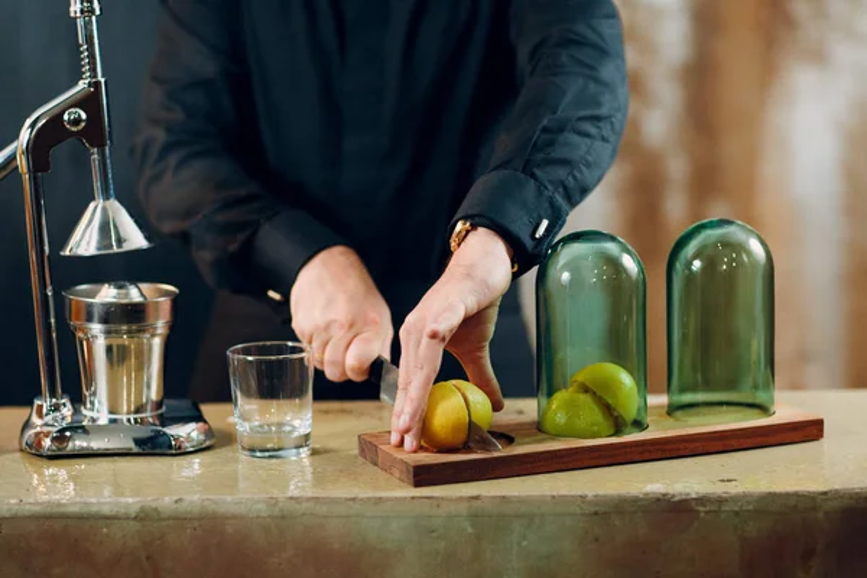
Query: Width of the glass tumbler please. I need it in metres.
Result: roughly 0.07 m
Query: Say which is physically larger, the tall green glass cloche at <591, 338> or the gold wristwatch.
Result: The tall green glass cloche, I'd say.
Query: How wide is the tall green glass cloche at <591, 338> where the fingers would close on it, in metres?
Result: The tall green glass cloche at <591, 338>: about 0.10 m.
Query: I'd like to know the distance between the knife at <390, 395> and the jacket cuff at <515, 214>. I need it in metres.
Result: 0.23 m or so.
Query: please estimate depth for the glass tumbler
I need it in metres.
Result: Roughly 1.71 m.
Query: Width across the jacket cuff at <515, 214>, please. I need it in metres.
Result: 0.06 m, roughly.
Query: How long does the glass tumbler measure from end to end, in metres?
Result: About 0.10 m.
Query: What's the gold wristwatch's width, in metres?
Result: Best guess: 0.03 m.
